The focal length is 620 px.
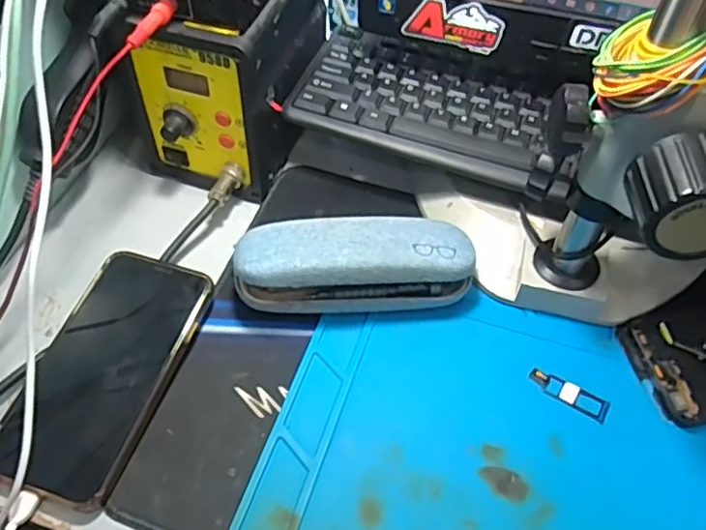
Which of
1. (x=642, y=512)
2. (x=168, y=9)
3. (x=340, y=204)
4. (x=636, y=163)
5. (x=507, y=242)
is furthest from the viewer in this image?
(x=340, y=204)

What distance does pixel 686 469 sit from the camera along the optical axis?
360mm

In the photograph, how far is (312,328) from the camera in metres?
0.41

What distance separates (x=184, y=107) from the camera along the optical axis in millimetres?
438

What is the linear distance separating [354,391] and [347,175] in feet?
0.65

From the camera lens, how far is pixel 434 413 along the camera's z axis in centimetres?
38.0

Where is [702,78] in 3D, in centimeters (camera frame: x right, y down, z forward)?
(15.5, -8.3, 27.3)

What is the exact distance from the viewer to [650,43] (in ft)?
0.94

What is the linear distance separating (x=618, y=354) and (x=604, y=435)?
0.06 metres

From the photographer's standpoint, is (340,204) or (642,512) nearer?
(642,512)

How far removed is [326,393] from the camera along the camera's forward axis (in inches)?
15.22

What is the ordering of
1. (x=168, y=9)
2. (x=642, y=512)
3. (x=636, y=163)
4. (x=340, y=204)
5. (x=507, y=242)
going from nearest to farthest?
1. (x=636, y=163)
2. (x=642, y=512)
3. (x=168, y=9)
4. (x=507, y=242)
5. (x=340, y=204)

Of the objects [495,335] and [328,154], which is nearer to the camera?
[495,335]

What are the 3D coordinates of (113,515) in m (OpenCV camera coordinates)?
(-0.133, 0.139, 0.342)

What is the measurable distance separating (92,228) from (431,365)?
27.4 centimetres

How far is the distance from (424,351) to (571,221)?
0.409 ft

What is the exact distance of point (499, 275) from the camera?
16.95 inches

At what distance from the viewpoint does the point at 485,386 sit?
39.1 cm

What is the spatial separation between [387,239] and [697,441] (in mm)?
224

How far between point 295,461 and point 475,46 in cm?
31.0

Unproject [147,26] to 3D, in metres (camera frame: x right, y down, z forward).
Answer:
(-0.122, -0.142, 0.367)

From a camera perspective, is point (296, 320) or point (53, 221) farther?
point (53, 221)

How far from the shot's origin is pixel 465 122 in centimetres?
45.8
